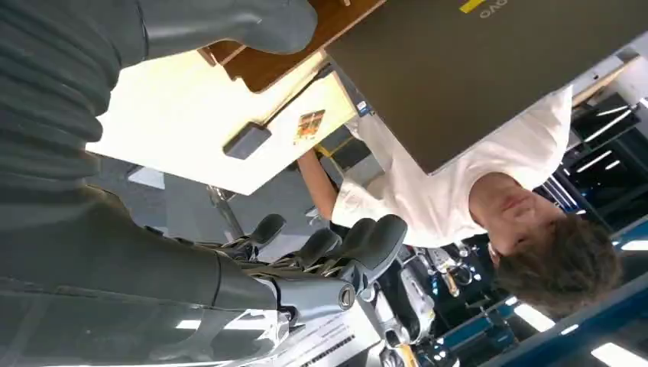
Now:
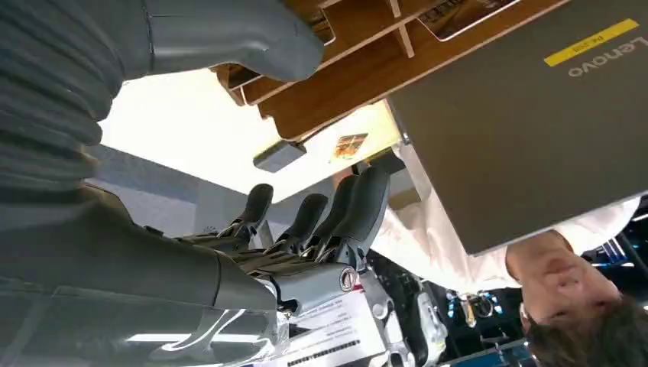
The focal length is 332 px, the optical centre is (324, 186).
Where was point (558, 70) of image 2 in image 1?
[472, 15]
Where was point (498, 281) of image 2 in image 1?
[466, 230]
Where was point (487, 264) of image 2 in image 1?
[454, 216]
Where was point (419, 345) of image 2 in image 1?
[410, 318]
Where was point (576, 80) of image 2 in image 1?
[488, 20]
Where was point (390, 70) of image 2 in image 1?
[333, 20]
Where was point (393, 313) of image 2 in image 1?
[380, 293]
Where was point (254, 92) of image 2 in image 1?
[222, 52]
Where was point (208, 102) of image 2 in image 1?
[173, 90]
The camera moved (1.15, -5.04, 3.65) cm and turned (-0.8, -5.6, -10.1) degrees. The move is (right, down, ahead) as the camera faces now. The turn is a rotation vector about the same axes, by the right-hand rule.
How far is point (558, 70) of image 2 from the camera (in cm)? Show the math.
Same point in image 1: (472, 15)
Lens distortion: small
Corrected for the turn = (472, 15) rotated by (0.8, 5.6, 10.1) degrees = (545, 33)
Parallax in y = 33 − 70 = -37 px
Pixels from centre = 33 − 186 = -153 px
Depth = (focal length × move down − pixels from centre × move ahead) / parallax = (332 × (-5.04) − (-153) × 3.65) / (-37) = (-1673.28 − (-558.45)) / (-37) = -1114.83 / (-37) = 30.1 cm
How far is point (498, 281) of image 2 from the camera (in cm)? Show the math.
Same point in image 1: (466, 230)
Lens distortion: small
Corrected for the turn = (466, 230) rotated by (0.8, 5.6, 10.1) degrees = (495, 255)
Parallax in y = 255 − 281 = -26 px
Pixels from centre = 255 − 186 = 69 px
Depth = (focal length × move down − pixels from centre × move ahead) / parallax = (332 × (-5.04) − 69 × 3.65) / (-26) = (-1673.28 − 251.85) / (-26) = -1925.13 / (-26) = 74.0 cm
